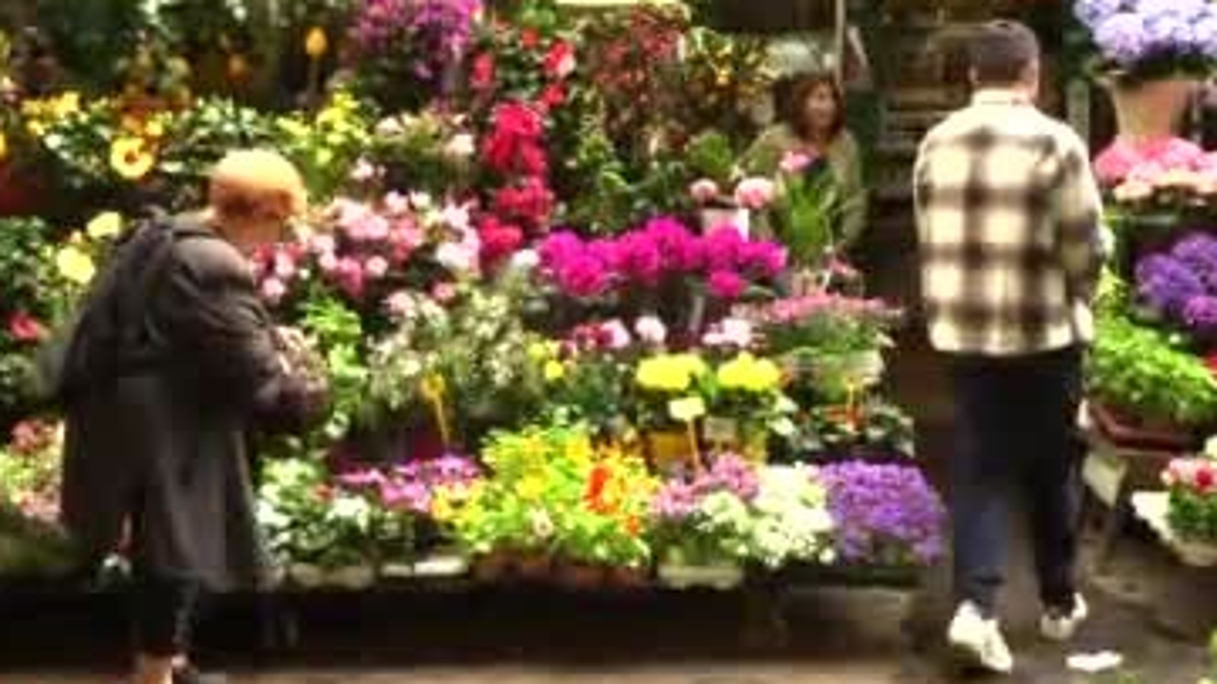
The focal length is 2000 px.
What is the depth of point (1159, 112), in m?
6.730
